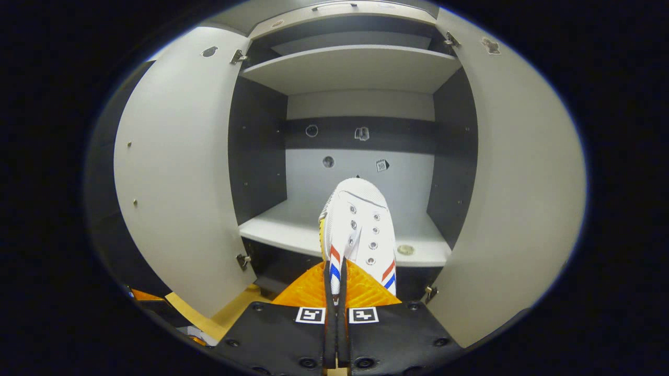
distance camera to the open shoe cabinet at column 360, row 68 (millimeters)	294
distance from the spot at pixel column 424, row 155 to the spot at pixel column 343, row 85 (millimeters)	355
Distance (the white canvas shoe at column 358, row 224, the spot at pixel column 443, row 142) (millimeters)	376
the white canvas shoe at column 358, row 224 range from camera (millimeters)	164
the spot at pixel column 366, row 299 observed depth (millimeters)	82
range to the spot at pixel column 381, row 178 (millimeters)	516
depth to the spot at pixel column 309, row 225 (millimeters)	413
